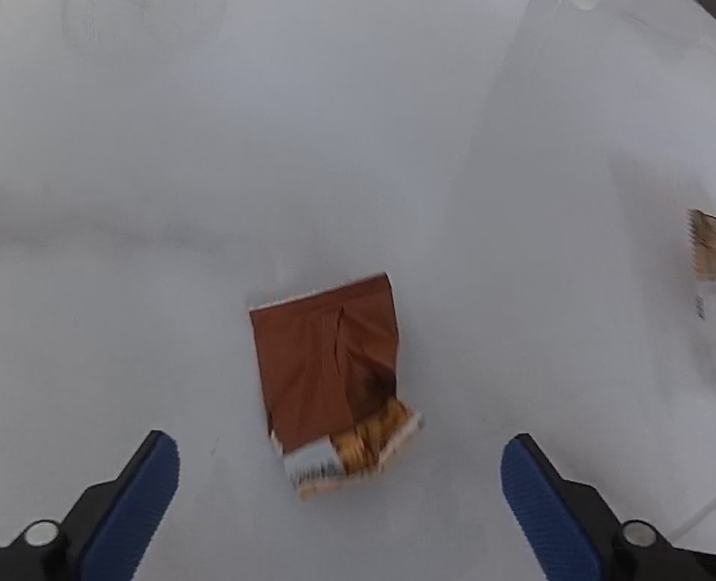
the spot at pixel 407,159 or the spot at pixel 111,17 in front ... The spot at pixel 407,159
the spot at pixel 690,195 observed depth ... 213mm
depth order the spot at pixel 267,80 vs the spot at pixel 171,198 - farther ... The spot at pixel 267,80
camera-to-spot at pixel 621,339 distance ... 168mm
